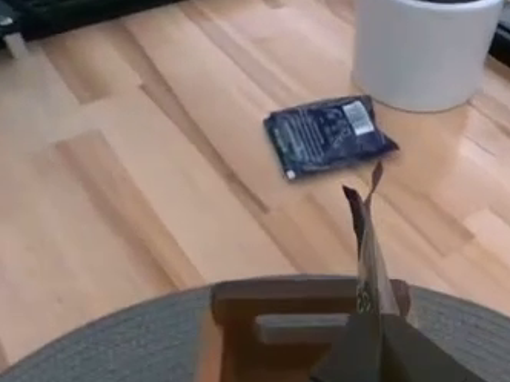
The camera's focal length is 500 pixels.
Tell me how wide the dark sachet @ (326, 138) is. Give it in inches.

2.5

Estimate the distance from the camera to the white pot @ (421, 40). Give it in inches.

12.2

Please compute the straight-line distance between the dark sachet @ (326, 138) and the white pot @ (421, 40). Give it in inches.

3.3

